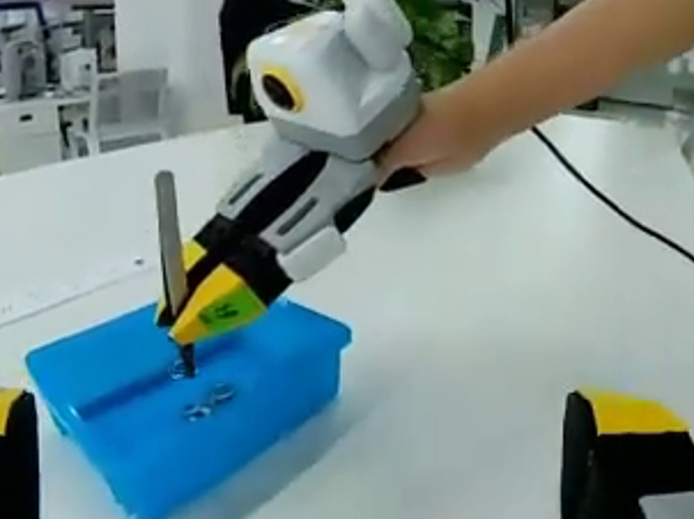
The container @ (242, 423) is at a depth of 9 inches.
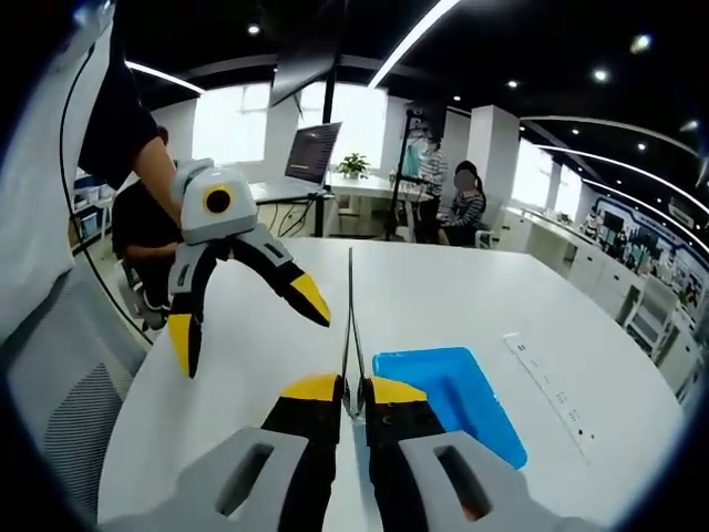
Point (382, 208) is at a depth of 105 inches.
